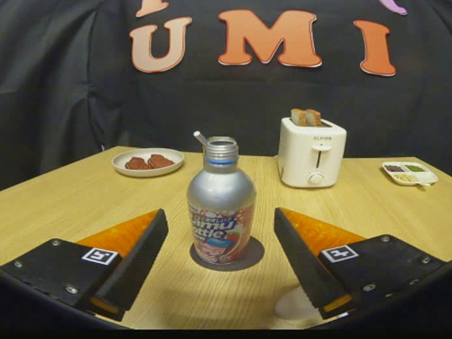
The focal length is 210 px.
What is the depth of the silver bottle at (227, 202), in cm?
21.3
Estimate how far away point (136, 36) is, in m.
0.942
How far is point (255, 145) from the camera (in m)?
0.883
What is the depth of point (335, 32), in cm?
62.8
